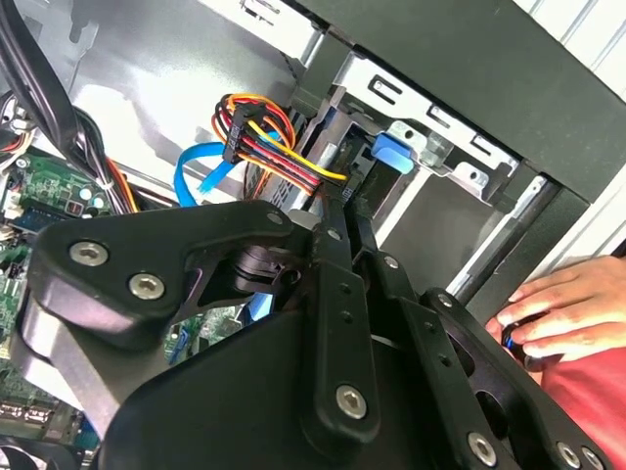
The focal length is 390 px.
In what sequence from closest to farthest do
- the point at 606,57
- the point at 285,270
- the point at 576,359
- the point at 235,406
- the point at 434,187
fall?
the point at 235,406
the point at 285,270
the point at 434,187
the point at 606,57
the point at 576,359

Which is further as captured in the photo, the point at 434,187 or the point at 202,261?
the point at 434,187

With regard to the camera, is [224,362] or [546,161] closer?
[224,362]

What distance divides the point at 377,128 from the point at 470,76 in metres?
0.038

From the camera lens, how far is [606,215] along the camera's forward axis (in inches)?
15.64

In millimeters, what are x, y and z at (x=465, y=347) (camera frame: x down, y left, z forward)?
(32, -43, 109)

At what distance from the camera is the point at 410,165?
152 millimetres

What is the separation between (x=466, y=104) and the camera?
13.2 centimetres

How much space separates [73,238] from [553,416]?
0.110 metres

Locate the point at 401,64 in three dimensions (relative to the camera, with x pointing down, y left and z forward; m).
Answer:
(-0.053, -0.029, 0.123)

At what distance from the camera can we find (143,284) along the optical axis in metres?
0.072

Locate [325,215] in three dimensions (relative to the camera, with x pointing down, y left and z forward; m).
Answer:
(-0.006, -0.005, 0.138)

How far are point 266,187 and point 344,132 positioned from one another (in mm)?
82

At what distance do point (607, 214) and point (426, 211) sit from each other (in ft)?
0.907

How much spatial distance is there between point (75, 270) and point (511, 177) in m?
0.153

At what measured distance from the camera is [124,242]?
0.078m

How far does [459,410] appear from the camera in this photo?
2.87 inches

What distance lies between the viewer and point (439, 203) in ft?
0.781

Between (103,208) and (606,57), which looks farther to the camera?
(606,57)

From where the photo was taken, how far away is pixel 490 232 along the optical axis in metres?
0.170

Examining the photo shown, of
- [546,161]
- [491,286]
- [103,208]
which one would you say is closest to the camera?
[546,161]

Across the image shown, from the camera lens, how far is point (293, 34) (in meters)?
0.118
